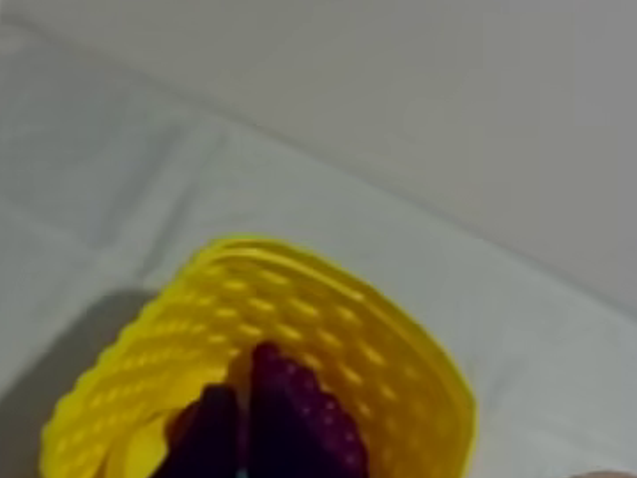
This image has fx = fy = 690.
**Next, the distance between the basket seen at (165,342) and the spot at pixel (225,337). (in cm) Just the number.**
6.0

**How far does the spot at pixel (372,103) sit from the spot at pixel (22,473)? (in cm) Just the number.**
45.1

**Give me the depth of the spot at pixel (531,186). (in cm) Just the number.**
66.5

